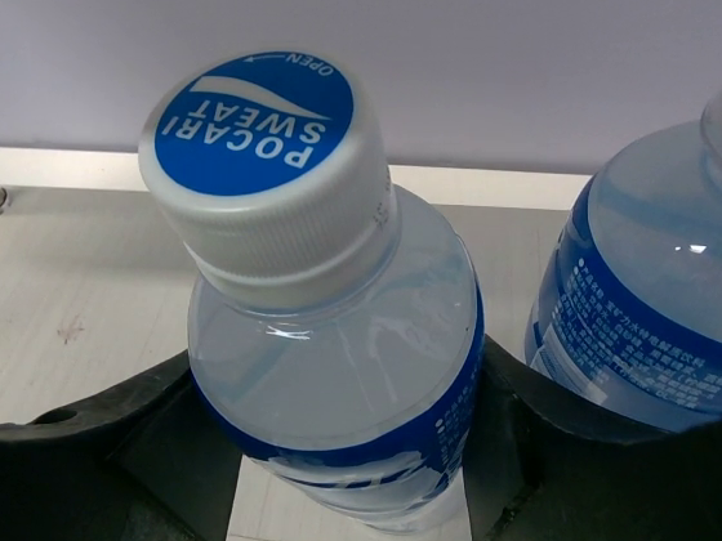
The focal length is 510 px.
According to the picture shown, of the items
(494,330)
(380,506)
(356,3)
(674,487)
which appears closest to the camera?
(674,487)

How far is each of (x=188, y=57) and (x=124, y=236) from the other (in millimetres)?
144

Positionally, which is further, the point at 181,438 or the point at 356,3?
the point at 356,3

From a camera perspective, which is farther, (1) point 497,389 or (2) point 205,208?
(1) point 497,389

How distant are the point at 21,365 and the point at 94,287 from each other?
57 millimetres

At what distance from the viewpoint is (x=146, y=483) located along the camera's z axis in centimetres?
7.6

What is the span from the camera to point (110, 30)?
0.366 m

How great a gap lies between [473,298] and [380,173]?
0.036 meters

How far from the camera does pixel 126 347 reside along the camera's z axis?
0.944ft

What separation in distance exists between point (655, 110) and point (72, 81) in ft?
1.468

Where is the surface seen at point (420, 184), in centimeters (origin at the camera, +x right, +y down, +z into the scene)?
(4.8, -6.9, 40.7)

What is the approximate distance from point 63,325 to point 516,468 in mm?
300

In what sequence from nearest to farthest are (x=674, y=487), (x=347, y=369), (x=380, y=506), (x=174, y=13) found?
(x=674, y=487)
(x=347, y=369)
(x=380, y=506)
(x=174, y=13)

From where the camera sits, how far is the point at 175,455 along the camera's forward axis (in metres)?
0.087

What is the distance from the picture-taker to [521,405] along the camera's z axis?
0.080 meters

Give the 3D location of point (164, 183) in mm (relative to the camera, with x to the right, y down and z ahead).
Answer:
(-25, -11, 65)

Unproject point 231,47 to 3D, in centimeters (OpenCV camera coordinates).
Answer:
(-9.3, -16.0, 36.1)

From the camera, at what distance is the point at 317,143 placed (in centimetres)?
6.5

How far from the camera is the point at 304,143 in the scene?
6.6 centimetres

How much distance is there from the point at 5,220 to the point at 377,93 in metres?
0.276

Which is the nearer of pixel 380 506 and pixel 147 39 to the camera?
pixel 380 506

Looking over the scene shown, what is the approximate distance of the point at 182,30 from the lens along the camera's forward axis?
1.166 feet

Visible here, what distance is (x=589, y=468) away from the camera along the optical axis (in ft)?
0.171
